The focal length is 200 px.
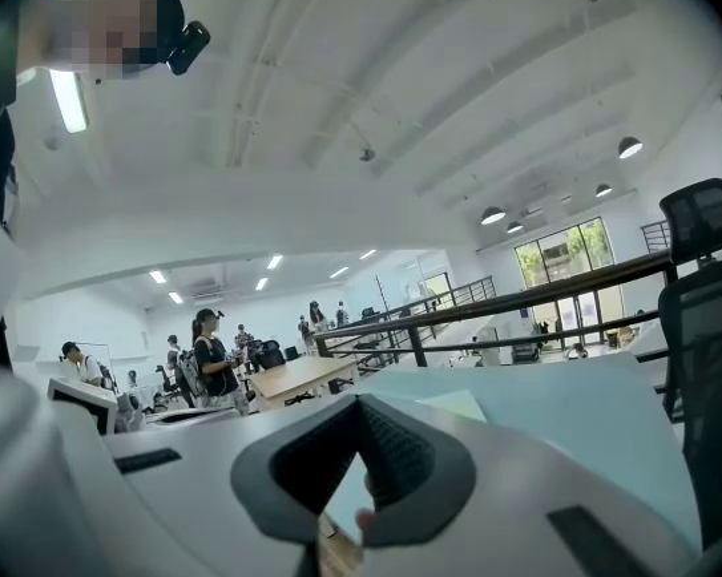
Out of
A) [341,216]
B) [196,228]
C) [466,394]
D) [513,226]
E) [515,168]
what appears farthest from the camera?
[513,226]

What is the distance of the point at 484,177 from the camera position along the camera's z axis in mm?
4312

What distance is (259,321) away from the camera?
5.69 metres

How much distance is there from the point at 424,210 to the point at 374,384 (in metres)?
5.00

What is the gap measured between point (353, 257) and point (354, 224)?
102.82 inches

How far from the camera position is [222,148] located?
1.86 m

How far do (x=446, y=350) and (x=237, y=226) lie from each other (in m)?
2.51

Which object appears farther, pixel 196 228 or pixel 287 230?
pixel 287 230

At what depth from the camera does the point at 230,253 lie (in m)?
2.01

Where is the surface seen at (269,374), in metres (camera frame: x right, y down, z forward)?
(-0.979, 0.910, 1.897)

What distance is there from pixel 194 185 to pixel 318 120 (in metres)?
1.80

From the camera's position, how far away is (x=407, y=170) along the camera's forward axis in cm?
392.2

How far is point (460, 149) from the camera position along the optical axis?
134.28 inches

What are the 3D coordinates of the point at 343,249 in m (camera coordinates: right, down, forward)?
(-0.274, -0.624, 3.110)

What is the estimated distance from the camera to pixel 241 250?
2.10 meters

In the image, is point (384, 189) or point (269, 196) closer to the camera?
point (269, 196)

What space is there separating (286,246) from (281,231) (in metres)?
0.21

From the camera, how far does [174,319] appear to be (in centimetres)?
446.5

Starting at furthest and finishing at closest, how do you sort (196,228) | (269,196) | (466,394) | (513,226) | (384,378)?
1. (513,226)
2. (269,196)
3. (196,228)
4. (384,378)
5. (466,394)

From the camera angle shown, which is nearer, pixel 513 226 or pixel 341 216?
pixel 341 216

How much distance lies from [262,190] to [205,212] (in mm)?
823

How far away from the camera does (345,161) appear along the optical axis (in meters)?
3.20

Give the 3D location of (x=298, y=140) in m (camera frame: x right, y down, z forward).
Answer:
(-0.896, -2.150, 2.436)
